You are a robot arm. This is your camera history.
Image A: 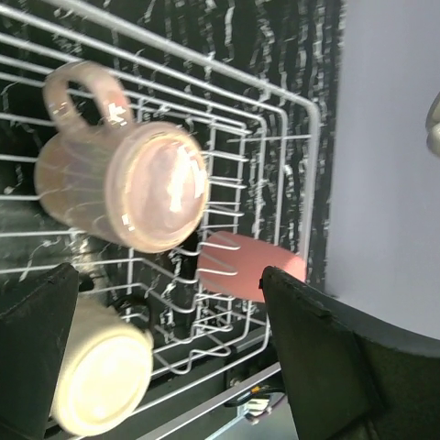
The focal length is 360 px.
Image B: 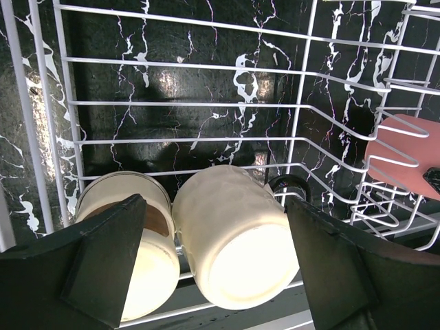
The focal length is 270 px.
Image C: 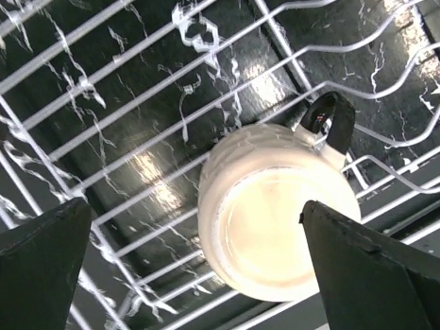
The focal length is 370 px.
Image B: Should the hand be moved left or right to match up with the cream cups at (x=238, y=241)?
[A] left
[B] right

B

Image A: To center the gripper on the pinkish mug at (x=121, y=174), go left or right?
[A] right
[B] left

B

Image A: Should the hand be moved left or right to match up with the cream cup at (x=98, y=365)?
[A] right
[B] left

B

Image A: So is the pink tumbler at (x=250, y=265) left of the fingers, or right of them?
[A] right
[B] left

A

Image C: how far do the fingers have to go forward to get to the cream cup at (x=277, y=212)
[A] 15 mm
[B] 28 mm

A

